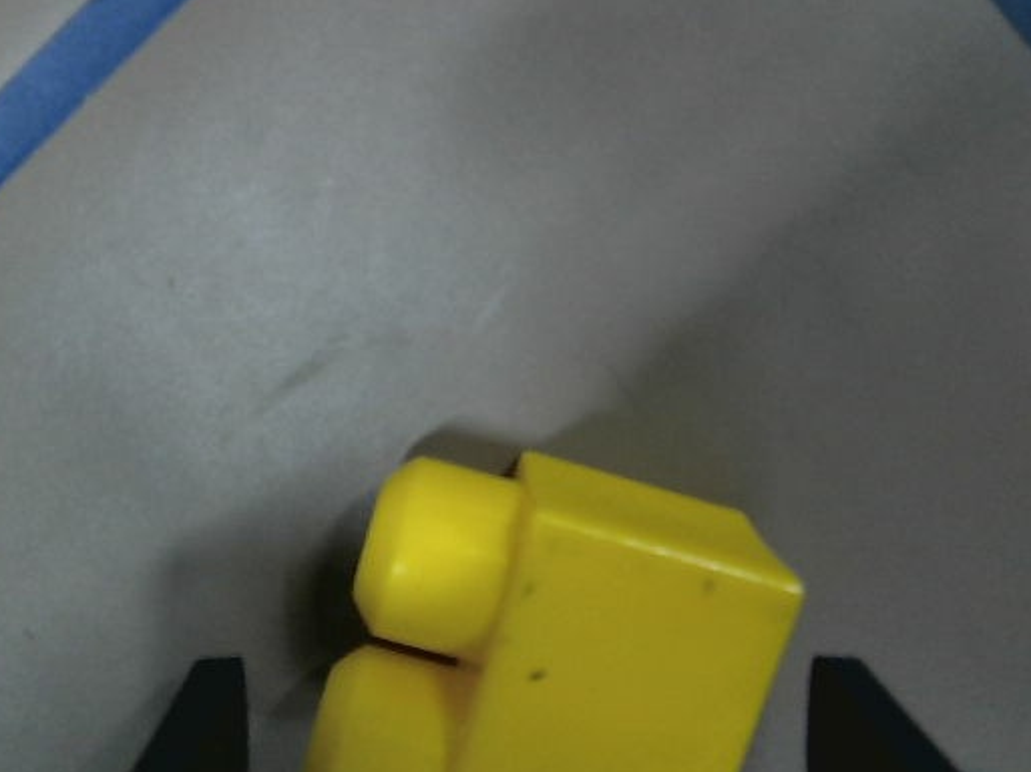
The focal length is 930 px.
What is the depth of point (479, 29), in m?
0.142
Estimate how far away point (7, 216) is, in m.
0.146
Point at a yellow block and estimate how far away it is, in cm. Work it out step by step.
Position in the image: (597, 620)
Edge pixels: (363, 617), (755, 724)
Size in the image = sqrt((755 - 363)^2 + (724 - 617)^2) = 406 px
True size: about 5.4 cm
Depth = focal length * true size / size in the image = 930 * 5.4 / 406 = 12.4 cm
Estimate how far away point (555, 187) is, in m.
0.145
